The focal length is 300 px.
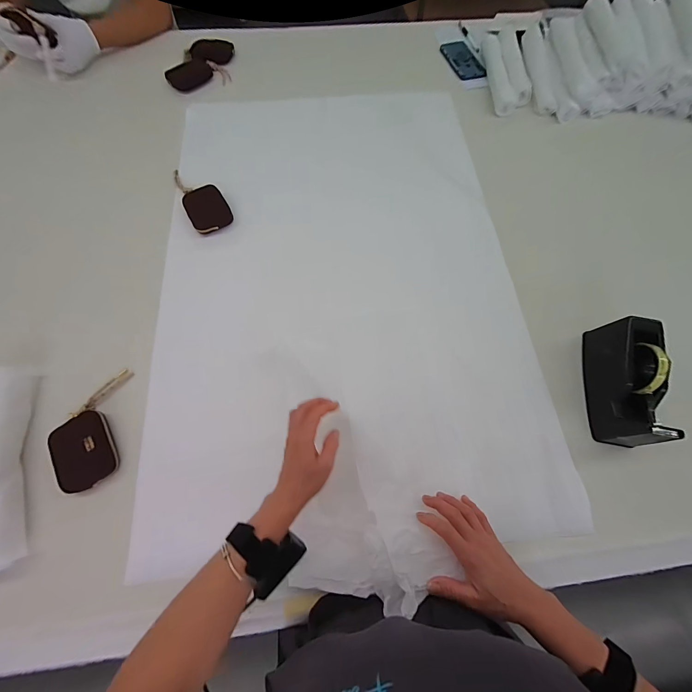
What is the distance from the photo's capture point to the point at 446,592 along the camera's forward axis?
0.360 metres

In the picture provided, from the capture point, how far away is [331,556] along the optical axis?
0.413 meters

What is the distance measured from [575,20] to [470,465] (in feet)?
3.567

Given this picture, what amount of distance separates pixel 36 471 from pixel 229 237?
1.673 ft

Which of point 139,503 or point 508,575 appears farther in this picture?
point 139,503

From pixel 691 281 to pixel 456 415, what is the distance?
77.5 centimetres

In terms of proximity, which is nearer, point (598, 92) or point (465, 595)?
point (465, 595)

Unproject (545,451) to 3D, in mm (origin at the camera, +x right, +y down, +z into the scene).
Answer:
(325, 172, 494)

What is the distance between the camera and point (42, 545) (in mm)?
441

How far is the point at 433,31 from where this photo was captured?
34.89 inches

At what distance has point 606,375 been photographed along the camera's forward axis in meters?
0.503

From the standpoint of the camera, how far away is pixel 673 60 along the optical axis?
67.3 centimetres

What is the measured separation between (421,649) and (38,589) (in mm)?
543

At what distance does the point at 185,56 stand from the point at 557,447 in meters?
1.247

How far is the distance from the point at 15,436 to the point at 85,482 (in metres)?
0.142

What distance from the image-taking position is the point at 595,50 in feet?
2.286

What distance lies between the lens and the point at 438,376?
538mm

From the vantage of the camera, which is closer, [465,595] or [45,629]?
[465,595]

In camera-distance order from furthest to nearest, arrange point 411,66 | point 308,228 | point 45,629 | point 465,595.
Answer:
1. point 411,66
2. point 308,228
3. point 45,629
4. point 465,595

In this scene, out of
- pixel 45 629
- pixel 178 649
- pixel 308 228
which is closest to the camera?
pixel 178 649

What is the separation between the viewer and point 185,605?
29.6 cm

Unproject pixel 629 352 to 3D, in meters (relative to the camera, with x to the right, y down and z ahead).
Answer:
(0.444, 0.010, 0.476)

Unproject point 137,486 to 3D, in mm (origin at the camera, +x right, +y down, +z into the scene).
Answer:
(-325, 218, 473)
